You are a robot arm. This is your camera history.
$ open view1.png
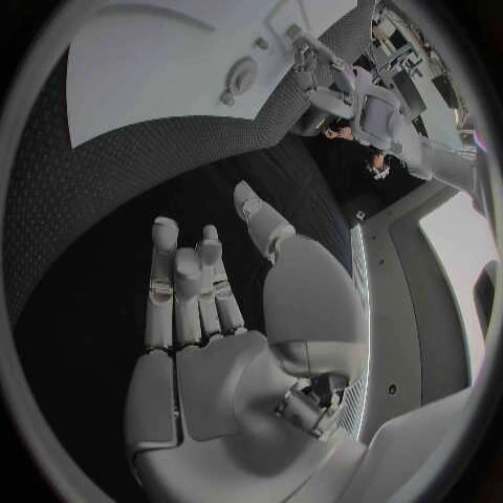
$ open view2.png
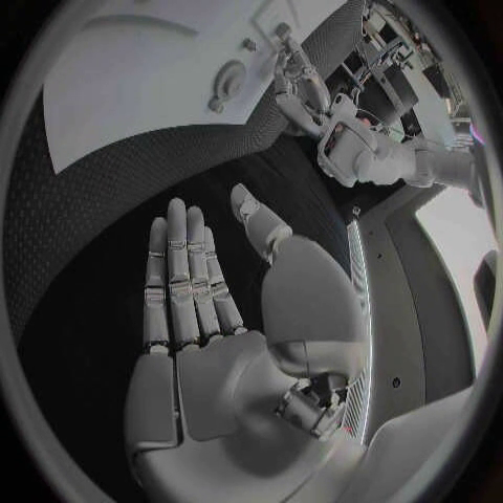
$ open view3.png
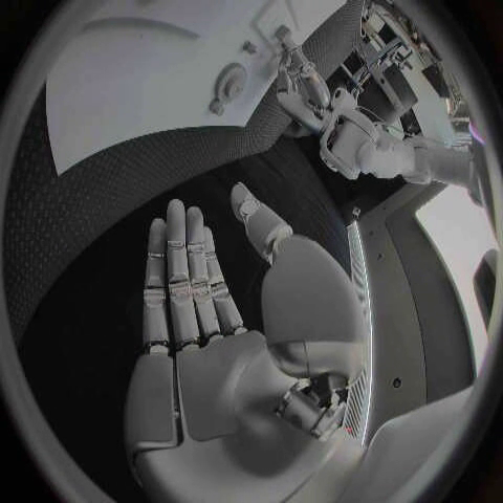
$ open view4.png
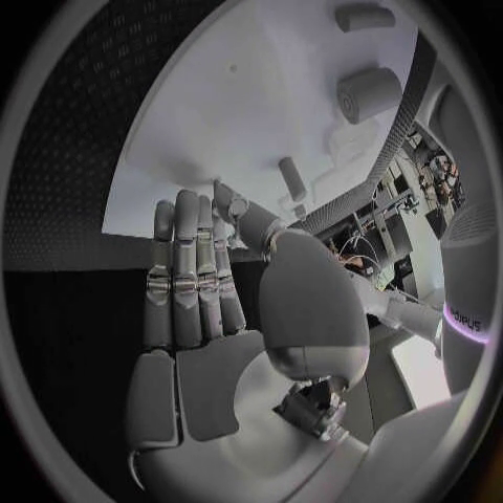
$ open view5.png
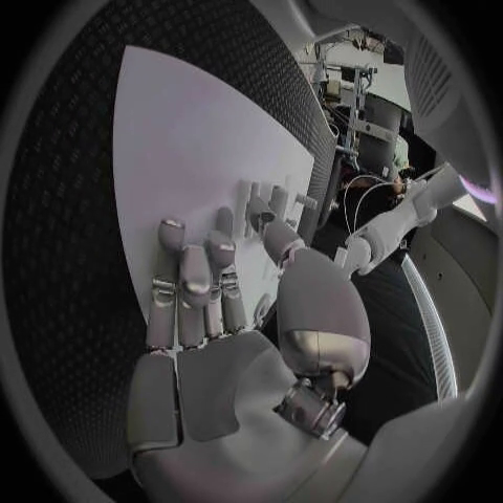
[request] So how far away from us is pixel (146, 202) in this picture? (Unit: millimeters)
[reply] 77
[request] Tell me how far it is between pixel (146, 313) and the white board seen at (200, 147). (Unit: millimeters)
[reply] 121
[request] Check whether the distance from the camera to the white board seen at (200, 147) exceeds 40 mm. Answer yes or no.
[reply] yes
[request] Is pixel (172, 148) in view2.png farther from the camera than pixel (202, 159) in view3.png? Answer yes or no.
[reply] no
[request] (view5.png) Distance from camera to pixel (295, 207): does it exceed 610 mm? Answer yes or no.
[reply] no
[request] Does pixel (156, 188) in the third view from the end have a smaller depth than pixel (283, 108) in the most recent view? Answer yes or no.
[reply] no
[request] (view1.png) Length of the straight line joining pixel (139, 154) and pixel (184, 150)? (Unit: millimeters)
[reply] 98
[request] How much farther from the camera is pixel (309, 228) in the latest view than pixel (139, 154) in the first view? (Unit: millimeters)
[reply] 362
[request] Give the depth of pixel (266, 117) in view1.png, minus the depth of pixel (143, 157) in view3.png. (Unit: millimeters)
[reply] 220
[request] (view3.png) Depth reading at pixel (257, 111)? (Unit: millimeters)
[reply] 324
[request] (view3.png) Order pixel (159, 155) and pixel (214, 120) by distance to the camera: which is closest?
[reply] pixel (159, 155)
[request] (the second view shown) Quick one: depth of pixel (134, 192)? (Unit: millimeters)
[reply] 190
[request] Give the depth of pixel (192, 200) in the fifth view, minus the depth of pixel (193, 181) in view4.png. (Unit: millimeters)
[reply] -21
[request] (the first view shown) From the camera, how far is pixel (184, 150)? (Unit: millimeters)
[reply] 237
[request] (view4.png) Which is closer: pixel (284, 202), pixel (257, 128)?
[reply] pixel (257, 128)
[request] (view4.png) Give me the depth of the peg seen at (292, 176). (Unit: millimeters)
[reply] 127
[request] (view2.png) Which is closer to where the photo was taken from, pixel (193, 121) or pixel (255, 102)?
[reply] pixel (193, 121)
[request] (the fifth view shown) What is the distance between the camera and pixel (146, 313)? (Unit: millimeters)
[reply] 101
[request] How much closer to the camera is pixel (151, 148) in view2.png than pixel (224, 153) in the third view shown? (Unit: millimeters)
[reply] 215
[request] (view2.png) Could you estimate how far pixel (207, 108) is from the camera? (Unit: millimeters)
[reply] 187
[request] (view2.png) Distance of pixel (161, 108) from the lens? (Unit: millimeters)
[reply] 122
